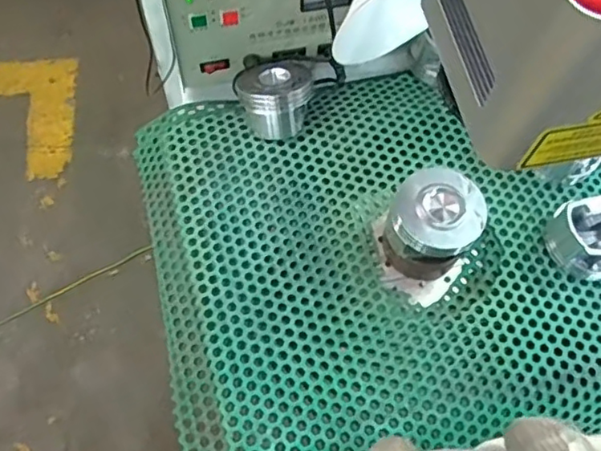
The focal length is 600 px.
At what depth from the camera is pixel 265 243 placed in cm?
55.1

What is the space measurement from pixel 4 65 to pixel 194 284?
4.146 ft

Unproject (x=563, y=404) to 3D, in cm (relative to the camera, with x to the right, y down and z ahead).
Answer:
(22.3, 15.1, 50.5)

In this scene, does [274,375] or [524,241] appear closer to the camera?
[274,375]

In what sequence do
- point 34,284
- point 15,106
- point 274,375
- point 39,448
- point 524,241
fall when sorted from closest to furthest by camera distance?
1. point 274,375
2. point 524,241
3. point 39,448
4. point 34,284
5. point 15,106

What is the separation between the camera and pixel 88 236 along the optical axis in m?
1.354

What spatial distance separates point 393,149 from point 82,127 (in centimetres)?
108.5

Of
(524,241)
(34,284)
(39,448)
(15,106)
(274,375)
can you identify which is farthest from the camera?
(15,106)

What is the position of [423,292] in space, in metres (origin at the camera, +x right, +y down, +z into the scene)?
(0.112, 0.061, 0.544)

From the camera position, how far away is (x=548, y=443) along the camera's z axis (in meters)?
0.183

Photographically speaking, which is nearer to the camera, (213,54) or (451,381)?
(451,381)

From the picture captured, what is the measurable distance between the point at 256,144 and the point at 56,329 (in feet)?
2.878

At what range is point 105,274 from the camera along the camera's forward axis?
1.327 m

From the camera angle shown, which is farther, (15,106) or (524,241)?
(15,106)

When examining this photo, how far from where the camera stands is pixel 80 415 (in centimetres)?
120.1

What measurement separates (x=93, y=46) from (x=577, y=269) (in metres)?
1.335

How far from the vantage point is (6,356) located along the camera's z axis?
48.65 inches

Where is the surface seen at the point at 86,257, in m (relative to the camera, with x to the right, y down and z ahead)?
(-0.481, 0.071, 1.339)

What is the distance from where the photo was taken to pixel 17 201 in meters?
1.405

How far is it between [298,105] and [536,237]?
0.259m

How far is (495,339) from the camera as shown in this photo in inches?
20.48

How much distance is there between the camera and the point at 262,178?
58.0cm

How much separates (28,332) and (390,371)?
1.000 meters
